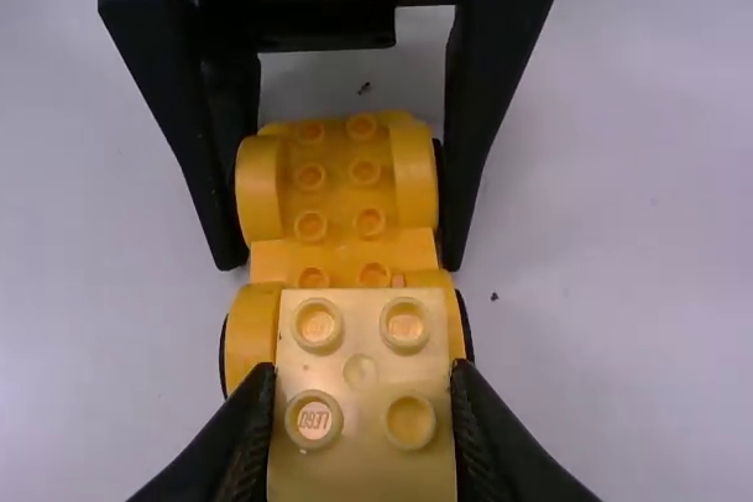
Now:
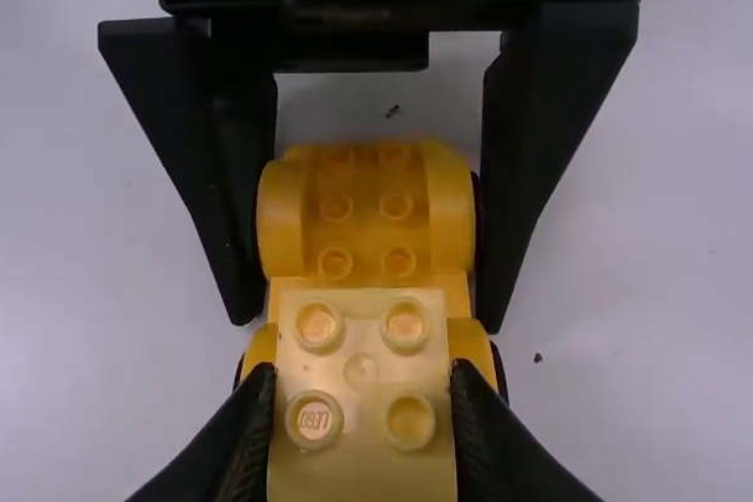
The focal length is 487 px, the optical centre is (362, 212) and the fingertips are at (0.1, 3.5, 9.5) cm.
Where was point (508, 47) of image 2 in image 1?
[458, 16]
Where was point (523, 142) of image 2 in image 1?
[462, 86]
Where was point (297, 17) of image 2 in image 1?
out of view
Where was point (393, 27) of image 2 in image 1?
out of view
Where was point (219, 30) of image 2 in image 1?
[205, 2]
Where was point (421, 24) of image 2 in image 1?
out of view
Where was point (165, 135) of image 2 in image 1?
[158, 92]
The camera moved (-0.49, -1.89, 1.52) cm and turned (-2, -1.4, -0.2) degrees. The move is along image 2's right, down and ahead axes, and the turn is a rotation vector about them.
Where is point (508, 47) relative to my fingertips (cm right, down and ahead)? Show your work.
Match in image 1: (458, 16)
Lens distortion: small
Corrected for the turn = (458, 16) rotated by (2, 1.4, 0.2) degrees = (473, -5)
Parallax in y = -5 - 47 = -52 px
Pixels from centre = -5 - 212 = -217 px
Depth = (focal length * move down - pixels from centre * move ahead) / parallax = (487 * (-1.89) - (-217) * 1.52) / (-52) = (-920.43 - (-329.84)) / (-52) = -590.59 / (-52) = 11.4 cm
Right of the camera = (x - centre x) * depth / focal length = (508 - 362) * 11.4 / 487 = 3.4 cm
Down from the camera = (y - centre y) * depth / focal length = (47 - 212) * 11.4 / 487 = -3.9 cm
Offset = (right, down, depth) - fingertips = (3.4, -3.9, 11.4) - (0.1, 3.5, 9.5) = (3.3, -7.4, 1.9) cm
Would closing now pinch that exact spot? no
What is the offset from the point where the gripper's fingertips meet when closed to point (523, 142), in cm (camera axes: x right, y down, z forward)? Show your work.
Match in image 1: (462, 86)
Lens distortion: small
Corrected for the turn = (462, 86) rotated by (2, 1.4, 0.2) degrees = (476, 67)
Parallax in y = 67 - 142 = -75 px
Pixels from centre = 67 - 212 = -145 px
Depth = (focal length * move down - pixels from centre * move ahead) / parallax = (487 * (-1.89) - (-145) * 1.52) / (-75) = (-920.43 - (-220.4)) / (-75) = -700.03 / (-75) = 9.3 cm
Right of the camera = (x - centre x) * depth / focal length = (523 - 362) * 9.3 / 487 = 3.1 cm
Down from the camera = (y - centre y) * depth / focal length = (142 - 212) * 9.3 / 487 = -1.3 cm
Offset = (right, down, depth) - fingertips = (3.1, -1.3, 9.3) - (0.1, 3.5, 9.5) = (3.0, -4.8, -0.2) cm
Would closing now pinch that exact spot? no
